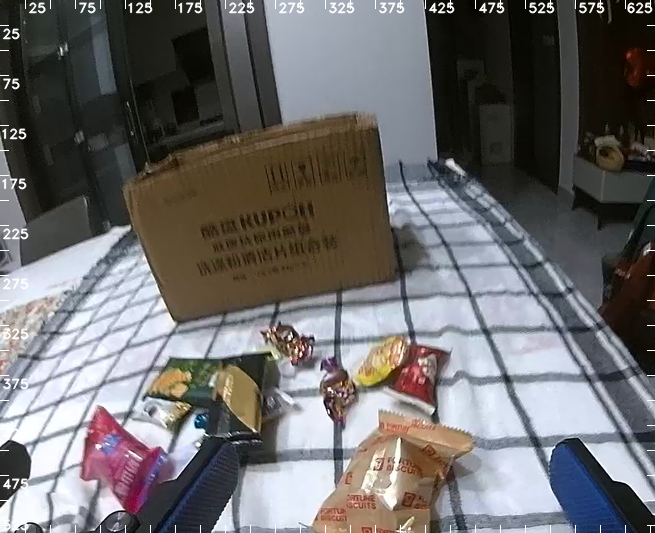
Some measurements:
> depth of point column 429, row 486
15.3 cm
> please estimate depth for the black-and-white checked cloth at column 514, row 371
23.5 cm
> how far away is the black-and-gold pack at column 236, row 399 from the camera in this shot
23.5 cm
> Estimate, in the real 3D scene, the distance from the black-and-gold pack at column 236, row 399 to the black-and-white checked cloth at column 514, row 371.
18.9 cm
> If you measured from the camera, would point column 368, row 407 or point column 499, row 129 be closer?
point column 368, row 407
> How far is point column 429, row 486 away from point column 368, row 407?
8.7 cm
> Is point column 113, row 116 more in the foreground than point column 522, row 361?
no
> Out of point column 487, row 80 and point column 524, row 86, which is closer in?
point column 524, row 86
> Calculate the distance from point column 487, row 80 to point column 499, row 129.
55.6 cm
